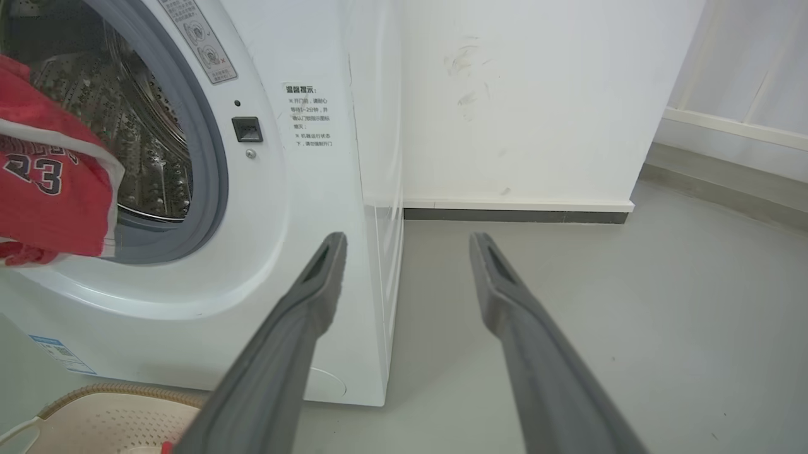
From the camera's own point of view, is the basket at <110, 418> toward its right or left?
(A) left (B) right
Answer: (A) left
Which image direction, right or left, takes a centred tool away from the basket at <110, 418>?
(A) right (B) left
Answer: (A) right
